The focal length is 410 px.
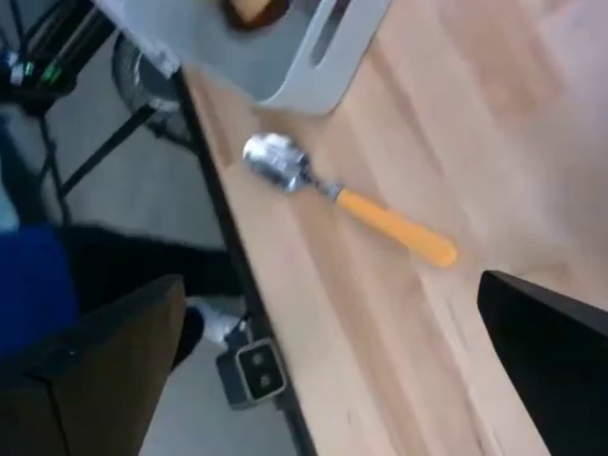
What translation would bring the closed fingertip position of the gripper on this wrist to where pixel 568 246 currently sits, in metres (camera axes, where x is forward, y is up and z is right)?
(0.137, 0.007, 0.149)

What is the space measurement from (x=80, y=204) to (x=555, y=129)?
85.94 inches

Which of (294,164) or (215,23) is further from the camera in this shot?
(215,23)

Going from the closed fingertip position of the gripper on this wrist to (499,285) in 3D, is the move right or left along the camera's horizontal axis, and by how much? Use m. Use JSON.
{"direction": "right", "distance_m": 0.037}

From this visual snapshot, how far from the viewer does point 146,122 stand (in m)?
1.155

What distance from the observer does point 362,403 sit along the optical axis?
321mm

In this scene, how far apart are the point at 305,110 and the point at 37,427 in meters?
0.279

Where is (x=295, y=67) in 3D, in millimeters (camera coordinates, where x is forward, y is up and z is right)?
(258, 101, -5)

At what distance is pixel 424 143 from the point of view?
29.2 cm

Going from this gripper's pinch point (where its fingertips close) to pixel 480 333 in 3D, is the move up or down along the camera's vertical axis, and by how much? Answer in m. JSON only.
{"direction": "down", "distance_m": 0.053}

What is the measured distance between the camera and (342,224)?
328 millimetres

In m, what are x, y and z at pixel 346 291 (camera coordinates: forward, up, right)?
(0.328, -0.051, 0.034)

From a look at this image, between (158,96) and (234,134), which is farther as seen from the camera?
(158,96)

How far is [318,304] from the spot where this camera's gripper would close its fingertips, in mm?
237

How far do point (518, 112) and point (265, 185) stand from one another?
20.6 centimetres

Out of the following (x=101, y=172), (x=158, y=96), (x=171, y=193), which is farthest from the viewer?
(x=101, y=172)

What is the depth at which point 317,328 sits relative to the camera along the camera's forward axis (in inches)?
13.47

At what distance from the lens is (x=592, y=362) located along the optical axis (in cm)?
7.2

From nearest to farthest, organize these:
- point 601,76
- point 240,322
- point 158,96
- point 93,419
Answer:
point 93,419, point 601,76, point 240,322, point 158,96

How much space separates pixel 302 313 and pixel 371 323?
0.209ft

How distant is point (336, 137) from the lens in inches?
13.02

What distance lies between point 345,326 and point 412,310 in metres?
0.057

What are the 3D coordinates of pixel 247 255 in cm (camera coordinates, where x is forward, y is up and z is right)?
(38.2, -2.5, -5.2)

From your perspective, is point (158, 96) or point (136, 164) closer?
point (158, 96)

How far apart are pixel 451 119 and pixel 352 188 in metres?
0.087

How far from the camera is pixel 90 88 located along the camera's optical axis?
1.955 metres

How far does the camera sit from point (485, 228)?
0.271 metres
